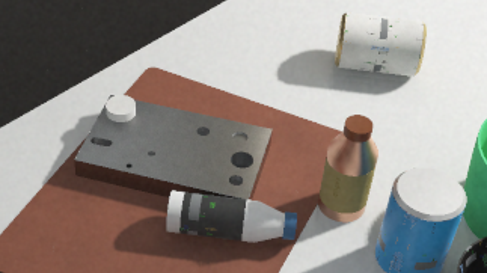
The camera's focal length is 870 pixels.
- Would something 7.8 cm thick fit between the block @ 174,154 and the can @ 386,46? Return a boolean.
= True
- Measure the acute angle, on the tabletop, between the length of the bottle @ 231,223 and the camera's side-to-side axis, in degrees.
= 5
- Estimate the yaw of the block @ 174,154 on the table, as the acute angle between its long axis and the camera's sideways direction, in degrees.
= 14
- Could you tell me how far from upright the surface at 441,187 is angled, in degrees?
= 90
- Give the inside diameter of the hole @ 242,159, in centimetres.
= 2.7
